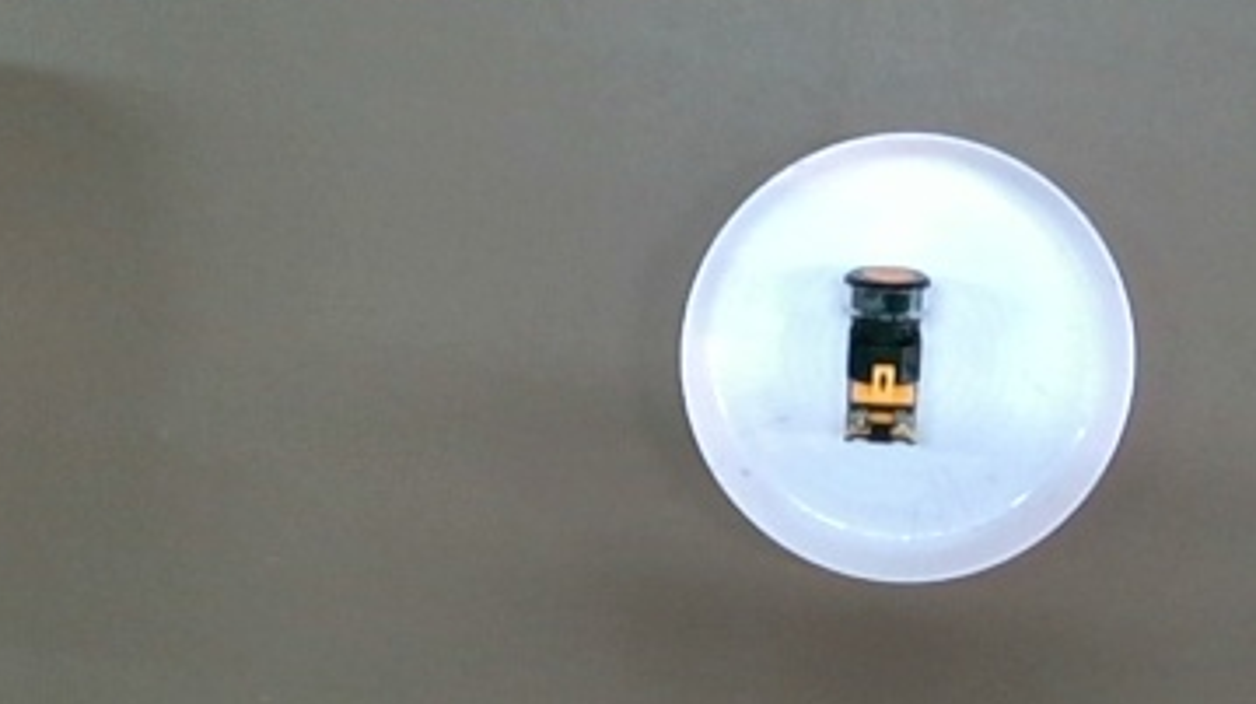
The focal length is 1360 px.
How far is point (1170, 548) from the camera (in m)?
0.578
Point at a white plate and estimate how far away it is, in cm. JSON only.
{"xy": [1030, 320], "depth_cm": 56.4}
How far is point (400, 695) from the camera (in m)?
0.607
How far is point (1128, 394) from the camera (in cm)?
55.4
